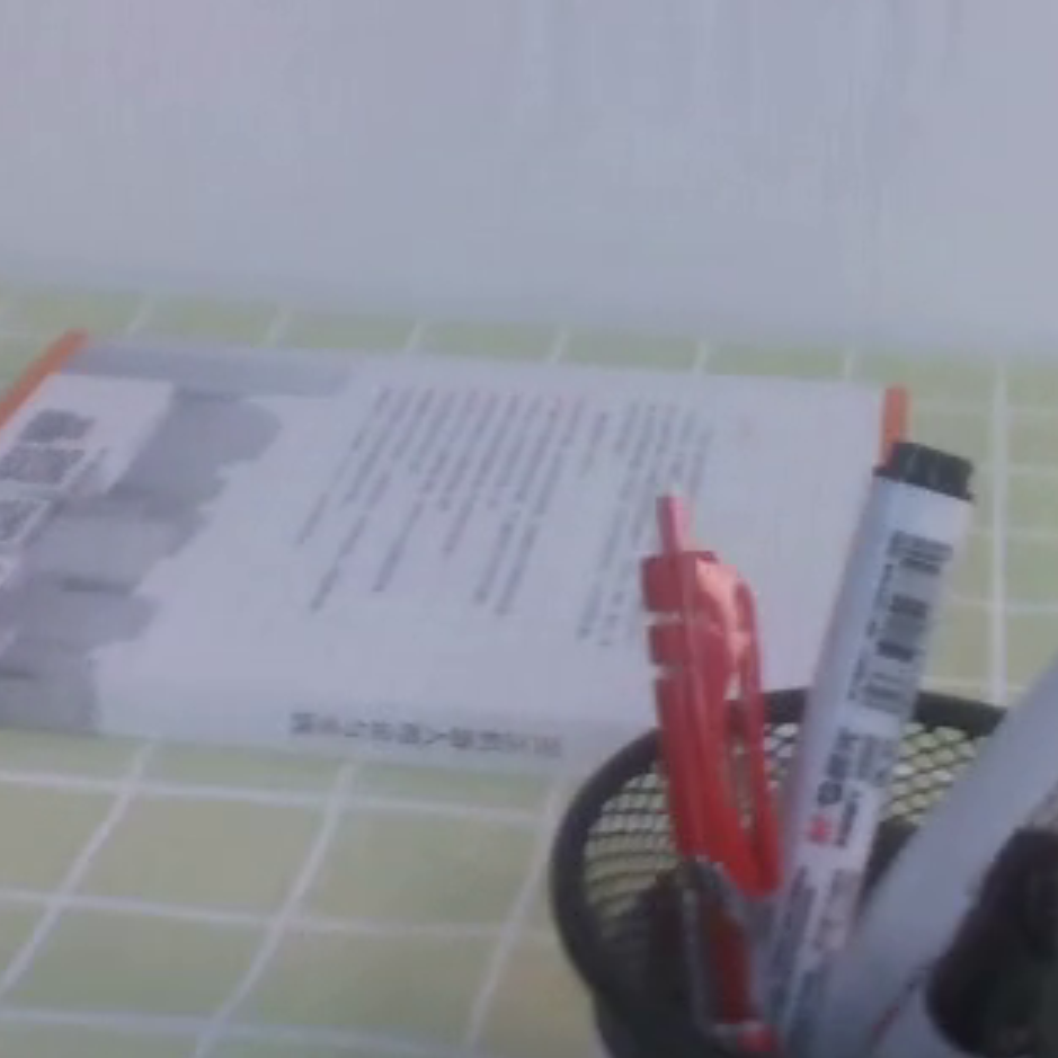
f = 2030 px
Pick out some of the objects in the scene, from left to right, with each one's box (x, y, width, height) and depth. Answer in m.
- red pen: [642, 497, 135, 551], 0.291 m
- white marker: [764, 443, 209, 612], 0.291 m

